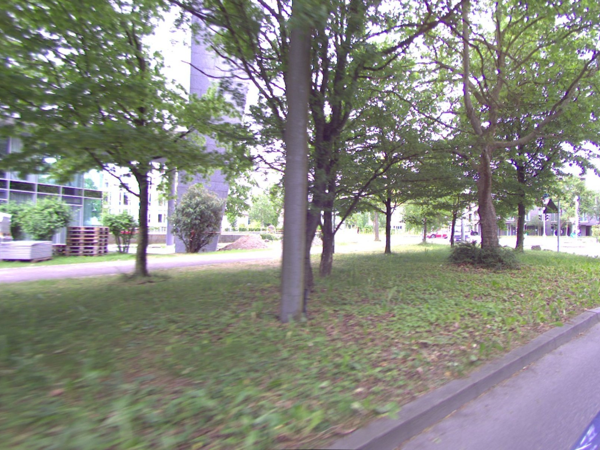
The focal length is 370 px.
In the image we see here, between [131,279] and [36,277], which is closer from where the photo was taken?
[131,279]

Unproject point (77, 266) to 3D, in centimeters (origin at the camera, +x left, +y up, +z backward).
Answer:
(729, -129, -1262)

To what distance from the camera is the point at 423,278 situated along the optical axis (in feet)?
27.2

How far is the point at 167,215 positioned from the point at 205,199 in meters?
1.98

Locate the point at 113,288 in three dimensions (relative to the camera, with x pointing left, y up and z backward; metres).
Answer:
(3.71, -1.21, -7.63)

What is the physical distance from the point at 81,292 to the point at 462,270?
8625 mm

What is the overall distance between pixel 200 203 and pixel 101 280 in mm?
9404

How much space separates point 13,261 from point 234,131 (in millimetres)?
11027

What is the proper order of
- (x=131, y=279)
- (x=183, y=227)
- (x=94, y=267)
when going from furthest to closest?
(x=183, y=227)
(x=94, y=267)
(x=131, y=279)

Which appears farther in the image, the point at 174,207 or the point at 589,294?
the point at 174,207

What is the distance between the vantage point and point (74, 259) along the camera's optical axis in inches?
537

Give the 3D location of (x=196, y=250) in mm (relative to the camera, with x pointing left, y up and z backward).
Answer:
(5269, -1267, -19377)

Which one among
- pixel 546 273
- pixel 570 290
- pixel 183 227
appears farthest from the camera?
pixel 183 227

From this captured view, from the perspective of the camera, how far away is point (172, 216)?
1836 cm

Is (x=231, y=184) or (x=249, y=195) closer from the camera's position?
(x=231, y=184)

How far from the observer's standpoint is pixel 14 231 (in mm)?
15633

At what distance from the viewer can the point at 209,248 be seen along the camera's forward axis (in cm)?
2231

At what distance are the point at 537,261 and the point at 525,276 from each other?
334 centimetres

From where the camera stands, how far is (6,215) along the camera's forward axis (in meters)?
14.1

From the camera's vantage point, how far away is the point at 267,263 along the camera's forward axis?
1368 cm

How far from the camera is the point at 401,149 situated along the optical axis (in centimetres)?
987

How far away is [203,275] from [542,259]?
1181 centimetres

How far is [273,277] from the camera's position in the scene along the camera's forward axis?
974 cm
